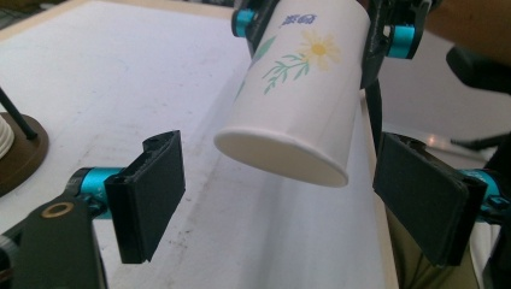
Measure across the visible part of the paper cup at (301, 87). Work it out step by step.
Physical size: about 5.0 cm
Opposite edges: (245, 79), (358, 95)
Size in the image = sqrt((358 - 245)^2 + (95 - 79)^2) = 114 px
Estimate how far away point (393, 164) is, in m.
0.093
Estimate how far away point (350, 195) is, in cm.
22.9
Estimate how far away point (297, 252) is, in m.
0.191
